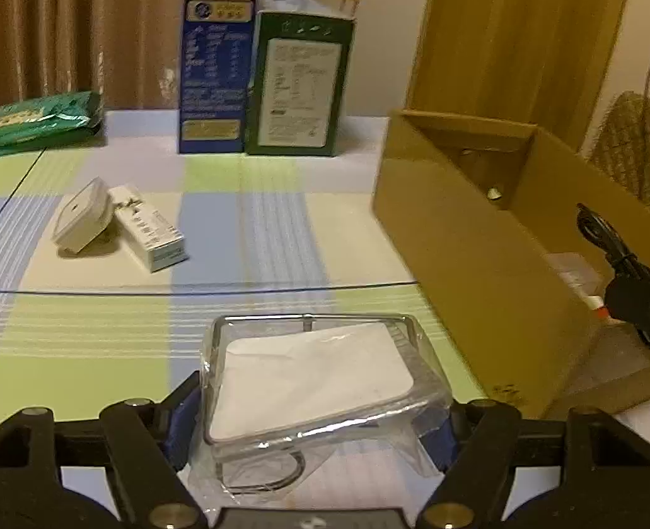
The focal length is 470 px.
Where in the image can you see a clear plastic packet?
[316, 388]

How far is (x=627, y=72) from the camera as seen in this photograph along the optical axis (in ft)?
2.667

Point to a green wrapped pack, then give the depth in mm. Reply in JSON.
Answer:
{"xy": [33, 120], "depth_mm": 522}

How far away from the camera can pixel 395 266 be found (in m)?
0.463

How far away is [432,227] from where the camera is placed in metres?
0.404

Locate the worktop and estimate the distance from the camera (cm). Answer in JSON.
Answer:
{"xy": [253, 218], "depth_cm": 49.2}

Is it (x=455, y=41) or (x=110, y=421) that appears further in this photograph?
(x=455, y=41)

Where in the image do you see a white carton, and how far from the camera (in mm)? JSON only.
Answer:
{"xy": [149, 237], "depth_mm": 397}

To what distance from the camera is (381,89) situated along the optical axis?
912 millimetres

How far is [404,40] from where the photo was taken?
31.49 inches

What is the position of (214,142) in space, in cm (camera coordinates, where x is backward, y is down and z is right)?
(-59.3, -16.0, -14.5)

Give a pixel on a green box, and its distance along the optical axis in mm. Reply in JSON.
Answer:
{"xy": [304, 85], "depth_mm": 567}

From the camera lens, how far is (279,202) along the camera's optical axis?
0.526 meters

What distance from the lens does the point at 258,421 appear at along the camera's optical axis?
11.3 cm

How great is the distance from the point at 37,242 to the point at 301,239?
27.0cm

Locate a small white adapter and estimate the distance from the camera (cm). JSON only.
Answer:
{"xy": [81, 214], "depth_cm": 37.4}

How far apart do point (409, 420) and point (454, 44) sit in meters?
0.798

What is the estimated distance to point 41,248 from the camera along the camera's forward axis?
39.7 cm

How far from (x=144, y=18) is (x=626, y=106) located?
1350mm

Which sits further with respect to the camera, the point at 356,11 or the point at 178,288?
the point at 356,11

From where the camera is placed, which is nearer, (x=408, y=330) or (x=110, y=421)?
(x=110, y=421)

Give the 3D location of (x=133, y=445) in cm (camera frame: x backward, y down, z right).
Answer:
(-7.8, 3.4, -3.5)

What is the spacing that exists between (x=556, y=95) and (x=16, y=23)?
150.3cm
